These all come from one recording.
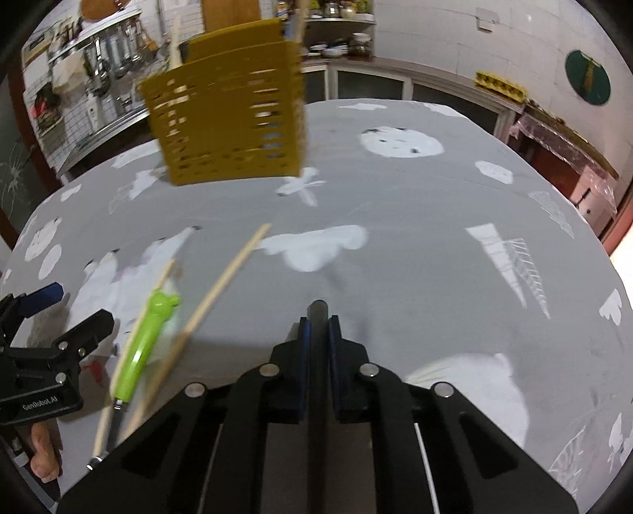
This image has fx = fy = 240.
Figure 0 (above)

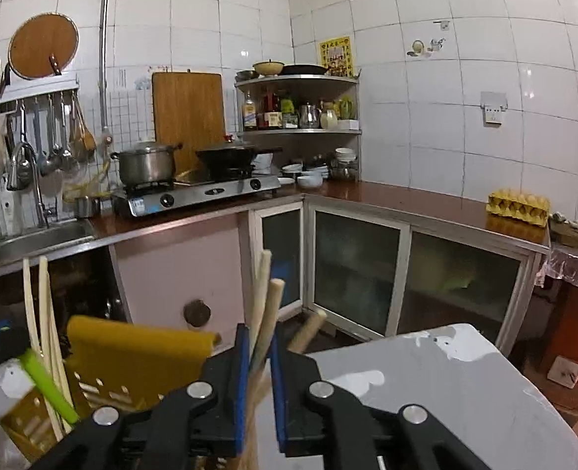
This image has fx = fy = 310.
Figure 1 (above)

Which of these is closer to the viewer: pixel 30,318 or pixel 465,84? pixel 30,318
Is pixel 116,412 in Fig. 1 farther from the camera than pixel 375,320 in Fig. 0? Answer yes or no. no
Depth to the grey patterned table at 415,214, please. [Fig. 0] 7.3 inches
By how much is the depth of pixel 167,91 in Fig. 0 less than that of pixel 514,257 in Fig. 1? 25.8 inches
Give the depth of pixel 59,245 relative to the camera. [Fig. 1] 30.7 inches
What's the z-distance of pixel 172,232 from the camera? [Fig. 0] 7.4 inches
